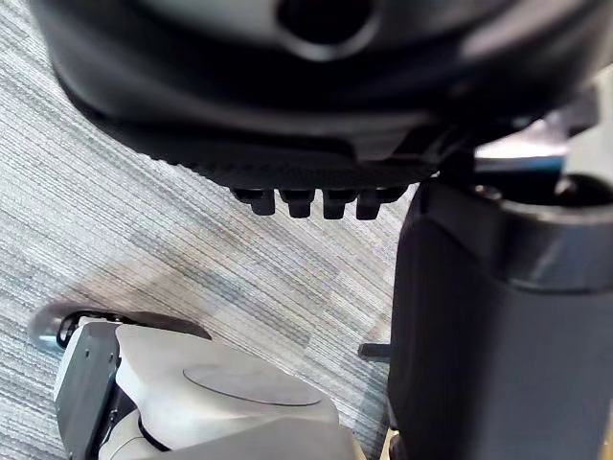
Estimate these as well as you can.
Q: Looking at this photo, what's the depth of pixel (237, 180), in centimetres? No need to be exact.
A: 8 centimetres
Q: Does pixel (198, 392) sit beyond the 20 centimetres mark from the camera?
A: no
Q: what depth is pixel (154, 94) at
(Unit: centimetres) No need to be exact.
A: 4 centimetres
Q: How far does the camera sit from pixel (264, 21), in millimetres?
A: 38 millimetres
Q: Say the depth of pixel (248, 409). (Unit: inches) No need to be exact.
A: 5 inches
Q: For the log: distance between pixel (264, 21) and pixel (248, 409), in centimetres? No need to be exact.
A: 13 centimetres
